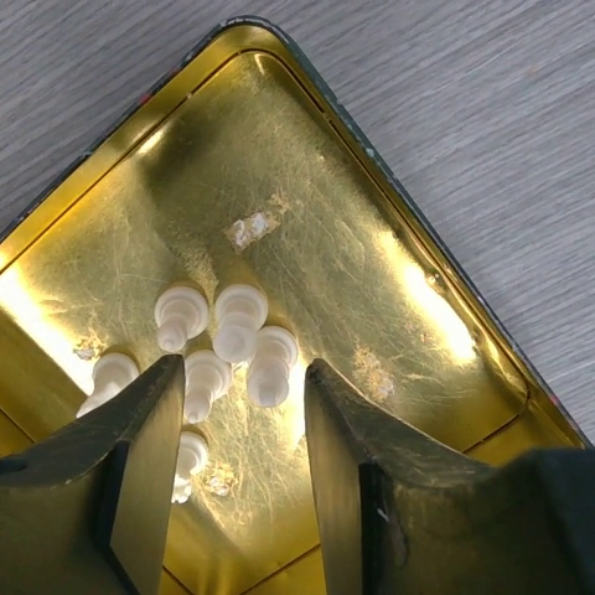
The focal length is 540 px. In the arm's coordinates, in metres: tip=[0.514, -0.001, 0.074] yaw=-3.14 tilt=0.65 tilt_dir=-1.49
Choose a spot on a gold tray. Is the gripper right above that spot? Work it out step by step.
Gold tray: at (233, 189)
Going straight down, the gripper lands at: (248, 332)
Error right in the picture ≈ -0.006 m
Error up in the picture ≈ 0.048 m
Picture right, in the arm's axes = (cos(yaw), sin(yaw)) = (cos(-3.14), sin(-3.14)) = (-1.000, -0.002)
Picture up, in the arm's axes = (-sin(yaw), cos(yaw)) = (0.002, -1.000)
Move = error right * picture right + error up * picture up = -0.006 * (-1.000, -0.002) + 0.048 * (0.002, -1.000) = (0.006, -0.048) m
New position = tip + move = (0.514, -0.001) + (0.006, -0.048) = (0.520, -0.049) m
Distance to move = sqrt(0.006^2 + (-0.048)^2) = 0.048 m
Lined up (within 0.02 m)? 0.048 >= 0.02, so no
